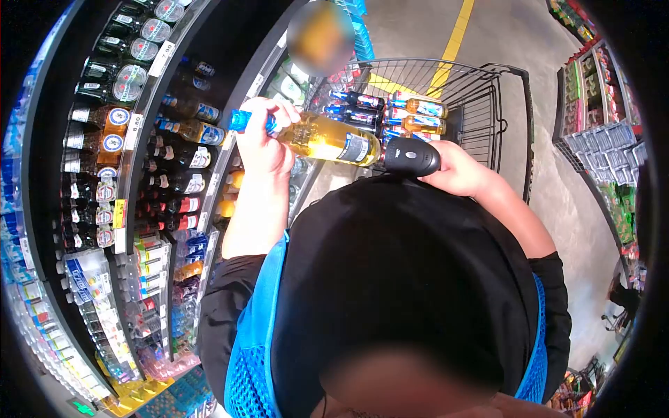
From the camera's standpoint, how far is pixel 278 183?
32.0 cm

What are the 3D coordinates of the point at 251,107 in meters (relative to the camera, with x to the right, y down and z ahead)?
(-0.093, -0.133, 0.233)

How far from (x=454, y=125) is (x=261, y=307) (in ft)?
2.980

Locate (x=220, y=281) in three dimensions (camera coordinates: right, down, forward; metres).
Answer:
(-0.154, 0.098, 0.275)

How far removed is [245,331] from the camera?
18.8 centimetres

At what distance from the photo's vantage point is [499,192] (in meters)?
0.257

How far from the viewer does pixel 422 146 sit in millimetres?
292

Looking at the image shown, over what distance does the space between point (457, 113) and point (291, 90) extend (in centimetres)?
72.2

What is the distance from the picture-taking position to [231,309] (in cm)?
21.6

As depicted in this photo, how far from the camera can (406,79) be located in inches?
59.39

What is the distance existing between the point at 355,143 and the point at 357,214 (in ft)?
0.433

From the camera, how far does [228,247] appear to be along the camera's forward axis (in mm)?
362

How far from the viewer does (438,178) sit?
0.991ft

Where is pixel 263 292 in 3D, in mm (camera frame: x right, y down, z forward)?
(-72, 91, 228)

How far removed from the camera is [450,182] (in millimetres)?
287
